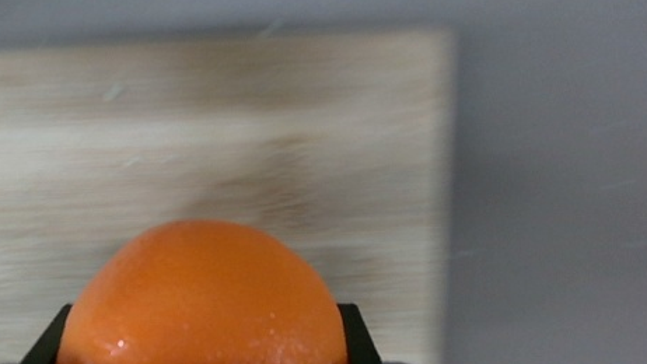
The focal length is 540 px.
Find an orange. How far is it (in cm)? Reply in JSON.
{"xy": [203, 342], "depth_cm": 10.9}
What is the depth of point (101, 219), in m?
0.201
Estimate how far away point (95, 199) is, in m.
0.199
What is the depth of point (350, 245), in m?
0.204
